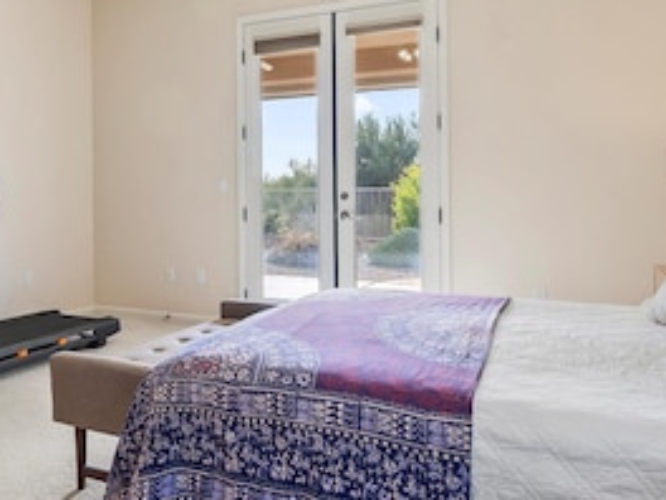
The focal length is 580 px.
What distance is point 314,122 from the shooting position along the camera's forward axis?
14.2 feet

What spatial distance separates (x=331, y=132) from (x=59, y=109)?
7.70 feet

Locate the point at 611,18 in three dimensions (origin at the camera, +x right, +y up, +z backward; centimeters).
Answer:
(168, 144, -360)

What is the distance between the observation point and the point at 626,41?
11.8 feet

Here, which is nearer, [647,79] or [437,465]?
[437,465]

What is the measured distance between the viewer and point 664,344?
1836mm

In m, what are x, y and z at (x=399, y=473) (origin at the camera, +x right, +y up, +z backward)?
(0.14, -0.50, -1.43)

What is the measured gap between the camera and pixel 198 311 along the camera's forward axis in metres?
4.81

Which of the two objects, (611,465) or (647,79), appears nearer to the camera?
(611,465)

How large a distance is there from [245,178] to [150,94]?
1167 mm

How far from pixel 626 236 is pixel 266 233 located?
248cm

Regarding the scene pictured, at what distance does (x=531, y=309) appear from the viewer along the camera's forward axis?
240 centimetres

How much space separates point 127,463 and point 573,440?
3.77 ft

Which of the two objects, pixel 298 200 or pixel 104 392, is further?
pixel 298 200

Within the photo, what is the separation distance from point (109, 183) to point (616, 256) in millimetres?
3962

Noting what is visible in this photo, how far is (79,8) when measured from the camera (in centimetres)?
472

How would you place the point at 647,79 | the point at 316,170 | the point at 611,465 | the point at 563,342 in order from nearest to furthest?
the point at 611,465 → the point at 563,342 → the point at 647,79 → the point at 316,170

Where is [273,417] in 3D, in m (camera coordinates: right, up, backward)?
(-0.17, -0.42, -1.54)

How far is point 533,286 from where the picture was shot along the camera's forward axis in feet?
12.9

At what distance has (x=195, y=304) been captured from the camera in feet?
15.8

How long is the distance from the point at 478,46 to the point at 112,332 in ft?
10.4

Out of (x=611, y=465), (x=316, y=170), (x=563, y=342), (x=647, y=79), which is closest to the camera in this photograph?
(x=611, y=465)

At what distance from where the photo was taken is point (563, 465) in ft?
4.29
